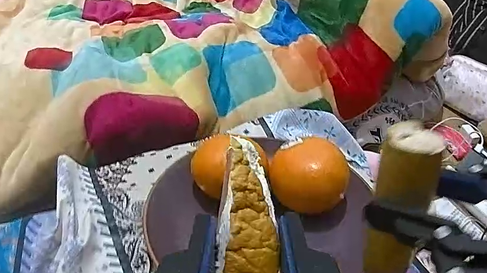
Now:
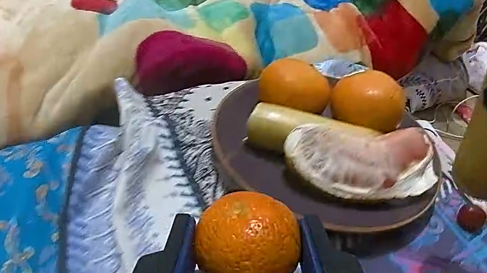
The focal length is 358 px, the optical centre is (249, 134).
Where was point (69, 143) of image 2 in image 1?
[12, 237]
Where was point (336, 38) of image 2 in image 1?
[295, 77]
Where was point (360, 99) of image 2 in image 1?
[296, 176]
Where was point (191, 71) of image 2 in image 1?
[138, 134]
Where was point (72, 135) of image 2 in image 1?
[14, 228]
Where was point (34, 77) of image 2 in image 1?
out of view
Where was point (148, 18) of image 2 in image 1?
[96, 78]
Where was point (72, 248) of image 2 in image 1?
out of view
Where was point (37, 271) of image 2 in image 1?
out of view
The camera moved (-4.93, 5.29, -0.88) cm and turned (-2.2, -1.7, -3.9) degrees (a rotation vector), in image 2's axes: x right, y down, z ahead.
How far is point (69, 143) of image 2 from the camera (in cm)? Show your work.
Match in image 1: (12, 237)
Lens distortion: too large to triangulate
Estimated depth ≈ 24.5 cm
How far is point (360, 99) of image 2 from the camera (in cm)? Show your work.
Match in image 1: (296, 176)
Lens distortion: small
Without the rotation = (296, 176) rotated by (2.2, 1.7, 3.9) degrees = (304, 166)
Parallax in y = 166 − 99 = 67 px
Pixels from centre = 166 − 134 = 32 px
Depth = (focal length × move down − pixels from centre × move ahead) / parallax = (358 × 5.29 − 32 × (-0.88)) / 67 = (1893.82 − (-28.16)) / 67 = 1921.98 / 67 = 28.7 cm
